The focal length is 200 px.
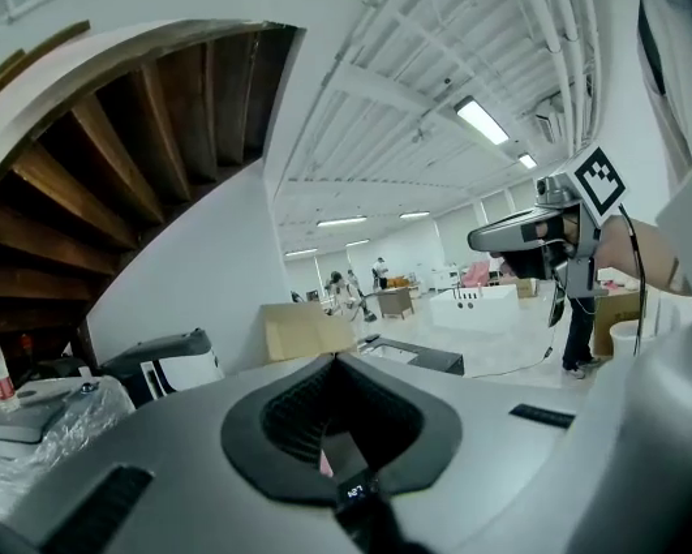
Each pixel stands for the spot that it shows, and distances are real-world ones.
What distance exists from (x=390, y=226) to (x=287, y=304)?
461.7 centimetres

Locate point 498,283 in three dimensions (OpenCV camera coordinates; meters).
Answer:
(3.546, 0.208, 4.012)

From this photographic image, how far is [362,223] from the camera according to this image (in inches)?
195.91

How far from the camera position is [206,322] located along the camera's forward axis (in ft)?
4.262

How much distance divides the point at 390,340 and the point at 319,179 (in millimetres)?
2246

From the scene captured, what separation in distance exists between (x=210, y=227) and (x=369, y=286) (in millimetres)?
5340

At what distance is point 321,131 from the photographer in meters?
1.550

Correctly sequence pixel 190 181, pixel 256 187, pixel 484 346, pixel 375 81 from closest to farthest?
1. pixel 375 81
2. pixel 190 181
3. pixel 256 187
4. pixel 484 346

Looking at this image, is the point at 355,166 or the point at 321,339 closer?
the point at 321,339

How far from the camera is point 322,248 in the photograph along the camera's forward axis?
560.8 cm

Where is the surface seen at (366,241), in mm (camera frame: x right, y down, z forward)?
(688, -1144, 6299)

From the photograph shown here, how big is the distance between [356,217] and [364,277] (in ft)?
8.649

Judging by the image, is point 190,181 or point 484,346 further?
point 484,346

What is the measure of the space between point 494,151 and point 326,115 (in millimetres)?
2475

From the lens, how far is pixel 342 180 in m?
2.742

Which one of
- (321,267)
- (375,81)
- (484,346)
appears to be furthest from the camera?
(321,267)

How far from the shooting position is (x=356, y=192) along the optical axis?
3.087 meters

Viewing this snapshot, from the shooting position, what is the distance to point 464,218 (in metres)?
5.208

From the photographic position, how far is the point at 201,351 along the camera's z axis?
0.941 m

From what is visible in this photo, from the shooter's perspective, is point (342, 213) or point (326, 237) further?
point (326, 237)

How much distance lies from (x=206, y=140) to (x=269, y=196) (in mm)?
1058

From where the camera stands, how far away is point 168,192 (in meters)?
0.953

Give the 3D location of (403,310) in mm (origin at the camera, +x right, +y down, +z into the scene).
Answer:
(1462, 871, 4936)
